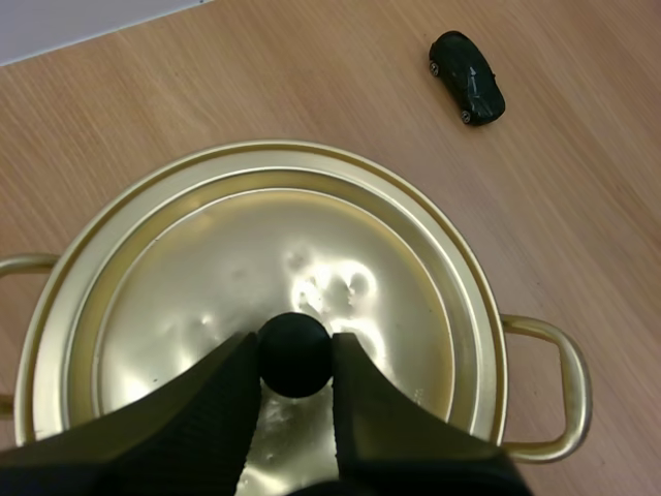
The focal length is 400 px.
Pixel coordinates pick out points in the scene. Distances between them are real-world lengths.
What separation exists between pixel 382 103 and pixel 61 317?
0.22 metres

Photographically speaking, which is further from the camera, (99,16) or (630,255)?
(630,255)

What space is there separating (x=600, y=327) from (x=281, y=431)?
0.22 m

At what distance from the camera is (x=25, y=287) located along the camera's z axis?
20.5cm

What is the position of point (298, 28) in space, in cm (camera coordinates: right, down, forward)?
(-2.7, -15.1, 27.5)

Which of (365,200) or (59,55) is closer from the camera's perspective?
(365,200)

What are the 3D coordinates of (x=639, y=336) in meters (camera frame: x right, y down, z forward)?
(0.194, 0.057, 0.255)

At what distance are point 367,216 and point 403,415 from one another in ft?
0.34

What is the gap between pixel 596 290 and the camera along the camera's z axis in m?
0.26

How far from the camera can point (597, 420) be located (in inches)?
9.29

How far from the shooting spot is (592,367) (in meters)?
0.24

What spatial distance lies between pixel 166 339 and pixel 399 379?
0.09m

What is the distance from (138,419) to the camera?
70mm

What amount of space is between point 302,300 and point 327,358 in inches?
1.21

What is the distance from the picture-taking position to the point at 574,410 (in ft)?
0.47

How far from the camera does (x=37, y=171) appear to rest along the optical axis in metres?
0.22

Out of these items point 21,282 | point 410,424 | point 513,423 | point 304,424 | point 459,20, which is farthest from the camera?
point 459,20

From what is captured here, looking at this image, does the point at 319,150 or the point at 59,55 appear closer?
the point at 319,150

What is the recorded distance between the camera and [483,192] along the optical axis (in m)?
0.26

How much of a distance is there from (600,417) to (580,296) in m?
0.07

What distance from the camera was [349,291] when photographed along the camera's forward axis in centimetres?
15.5

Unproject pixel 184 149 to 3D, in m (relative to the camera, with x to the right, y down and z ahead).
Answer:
(-0.092, -0.058, 0.239)

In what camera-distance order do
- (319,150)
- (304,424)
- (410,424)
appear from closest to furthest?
1. (410,424)
2. (304,424)
3. (319,150)
